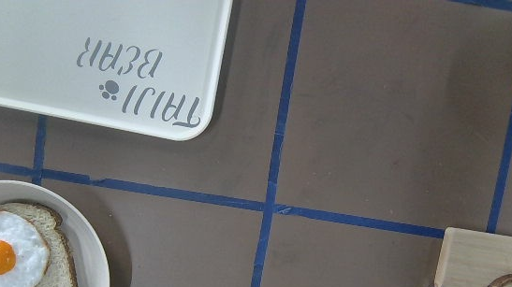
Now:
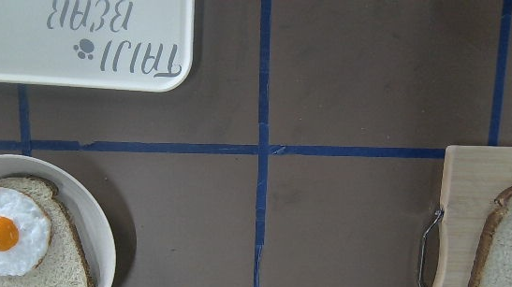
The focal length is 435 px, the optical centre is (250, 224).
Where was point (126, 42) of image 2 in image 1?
[151, 89]
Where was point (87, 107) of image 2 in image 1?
[103, 145]
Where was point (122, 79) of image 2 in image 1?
[141, 123]
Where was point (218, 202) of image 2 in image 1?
[218, 252]
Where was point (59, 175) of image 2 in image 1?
[64, 206]
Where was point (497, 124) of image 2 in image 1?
[497, 213]
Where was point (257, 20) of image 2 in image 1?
[279, 85]
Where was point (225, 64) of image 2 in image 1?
[242, 121]
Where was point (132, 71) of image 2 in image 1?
[152, 117]
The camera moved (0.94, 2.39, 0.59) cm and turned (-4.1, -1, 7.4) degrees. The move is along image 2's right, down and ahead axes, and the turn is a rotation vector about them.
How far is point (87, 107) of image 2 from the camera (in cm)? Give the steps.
In image 1: (103, 145)
Lens distortion: small
Without the rotation = (103, 145) rotated by (4.1, 1, -7.4) degrees = (98, 132)
Disparity in y = 132 - 107 = 25 px
Pixels from centre = 132 - 224 = -92 px
Depth = (focal length * move down - pixels from centre * move ahead) / disparity = (435 * 2.39 - (-92) * 0.59) / 25 = (1039.65 - (-54.28)) / 25 = 1093.93 / 25 = 43.8 cm
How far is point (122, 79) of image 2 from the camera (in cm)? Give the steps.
In image 1: (141, 123)
Lens distortion: small
Without the rotation = (141, 123) rotated by (4.1, 1, -7.4) degrees = (133, 105)
Disparity in y = 105 - 79 = 26 px
Pixels from centre = 105 - 224 = -119 px
Depth = (focal length * move down - pixels from centre * move ahead) / disparity = (435 * 2.39 - (-119) * 0.59) / 26 = (1039.65 - (-70.21)) / 26 = 1109.86 / 26 = 42.7 cm
